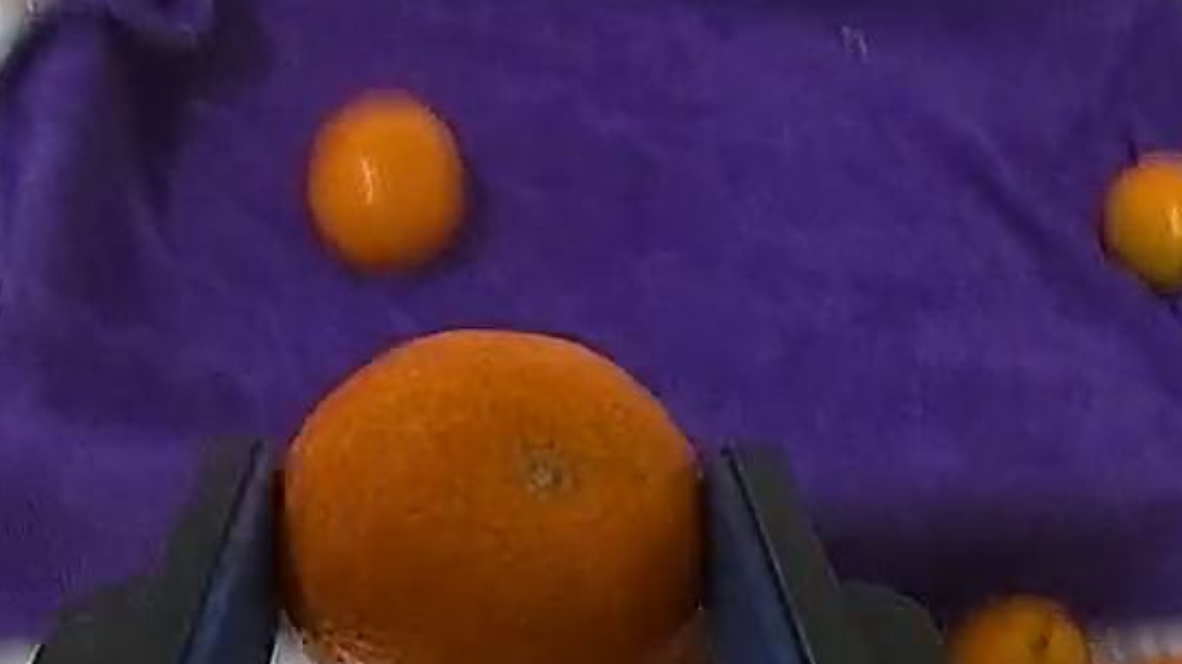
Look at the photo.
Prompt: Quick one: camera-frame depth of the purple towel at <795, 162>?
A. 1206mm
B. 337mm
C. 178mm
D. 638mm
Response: B

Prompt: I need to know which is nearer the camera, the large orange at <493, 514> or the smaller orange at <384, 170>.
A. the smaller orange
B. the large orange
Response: B

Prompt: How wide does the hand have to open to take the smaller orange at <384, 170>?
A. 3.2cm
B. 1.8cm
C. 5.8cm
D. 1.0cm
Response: A

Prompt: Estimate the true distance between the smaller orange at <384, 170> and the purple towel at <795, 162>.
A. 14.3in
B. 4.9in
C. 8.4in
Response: B

